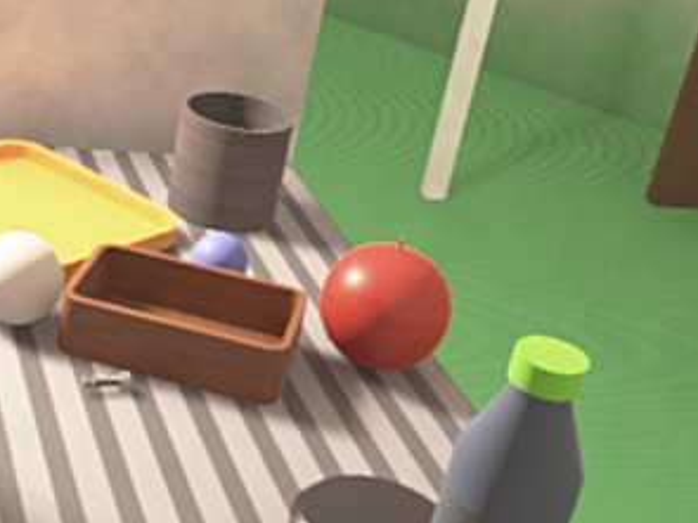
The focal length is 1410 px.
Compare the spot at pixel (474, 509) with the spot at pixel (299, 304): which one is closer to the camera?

The spot at pixel (474, 509)

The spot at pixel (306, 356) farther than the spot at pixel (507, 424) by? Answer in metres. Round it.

0.32m

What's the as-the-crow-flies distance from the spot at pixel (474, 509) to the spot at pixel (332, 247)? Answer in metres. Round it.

0.49m

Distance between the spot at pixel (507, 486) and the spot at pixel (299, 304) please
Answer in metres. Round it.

0.32m

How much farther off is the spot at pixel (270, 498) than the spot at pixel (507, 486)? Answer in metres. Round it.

0.17m

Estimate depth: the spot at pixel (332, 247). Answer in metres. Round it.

1.07m

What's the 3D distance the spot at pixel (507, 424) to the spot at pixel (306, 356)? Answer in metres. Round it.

0.33m

